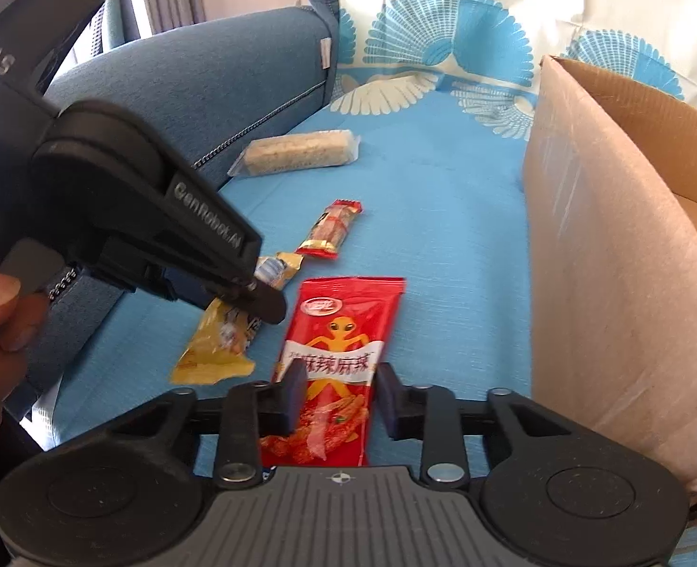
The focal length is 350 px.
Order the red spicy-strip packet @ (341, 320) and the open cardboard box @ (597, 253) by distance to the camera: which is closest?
The open cardboard box.

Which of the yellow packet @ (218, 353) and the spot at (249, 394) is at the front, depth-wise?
The spot at (249, 394).

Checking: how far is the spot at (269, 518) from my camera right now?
1.8 in.

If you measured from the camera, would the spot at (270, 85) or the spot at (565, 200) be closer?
The spot at (565, 200).

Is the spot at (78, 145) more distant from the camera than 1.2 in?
Yes.

